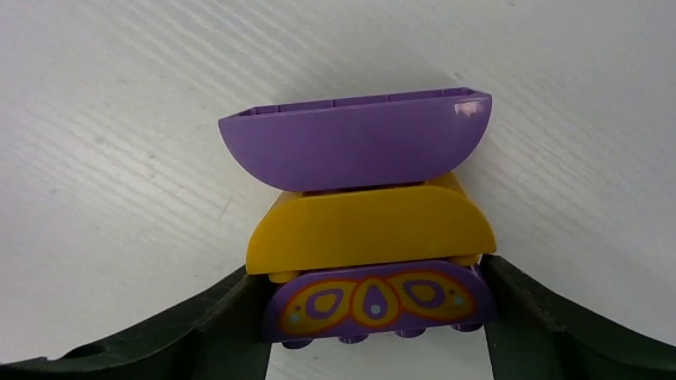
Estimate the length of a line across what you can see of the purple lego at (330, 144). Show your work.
Physical size ≈ 6.0 cm
Opposite edges: (232, 153), (484, 131)
Size in pixels = sqrt((484 - 232)^2 + (153 - 131)^2) = 253 px
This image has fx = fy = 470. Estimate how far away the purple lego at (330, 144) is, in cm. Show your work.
Distance from the camera = focal length * physical size / size in pixels = 470 * 6.0 / 253 = 11.1 cm
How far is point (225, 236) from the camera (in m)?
0.160
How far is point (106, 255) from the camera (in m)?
0.162
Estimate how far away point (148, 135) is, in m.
0.151
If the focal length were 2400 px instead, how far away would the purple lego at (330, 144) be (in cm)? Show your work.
Distance from the camera = focal length * physical size / size in pixels = 2400 * 6.0 / 253 = 56.9 cm
